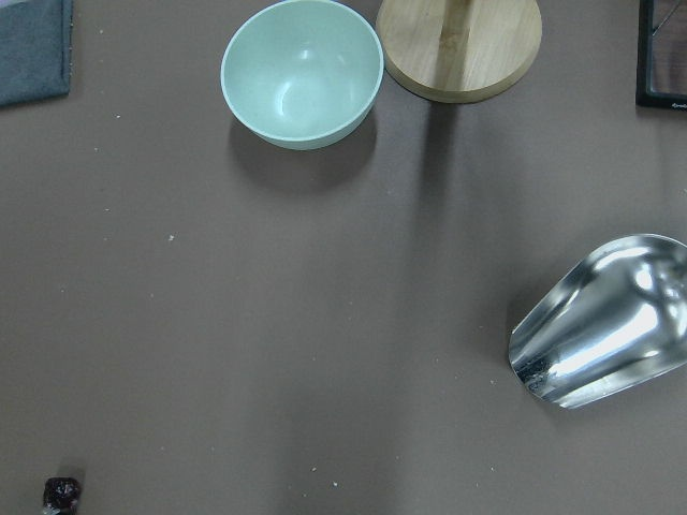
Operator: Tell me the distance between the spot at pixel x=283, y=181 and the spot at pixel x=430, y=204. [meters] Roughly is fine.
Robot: I get 0.13 m.
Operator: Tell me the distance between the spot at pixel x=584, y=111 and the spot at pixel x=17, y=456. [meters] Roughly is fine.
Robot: I get 0.56 m.
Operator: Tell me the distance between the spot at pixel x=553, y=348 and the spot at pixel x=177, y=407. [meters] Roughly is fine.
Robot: I get 0.30 m.
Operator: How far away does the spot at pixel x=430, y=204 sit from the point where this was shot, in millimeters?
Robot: I'd estimate 422 mm.
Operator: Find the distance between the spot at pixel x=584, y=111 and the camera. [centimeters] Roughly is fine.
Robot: Roughly 43 cm from the viewpoint.
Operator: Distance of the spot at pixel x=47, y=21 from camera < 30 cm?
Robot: no
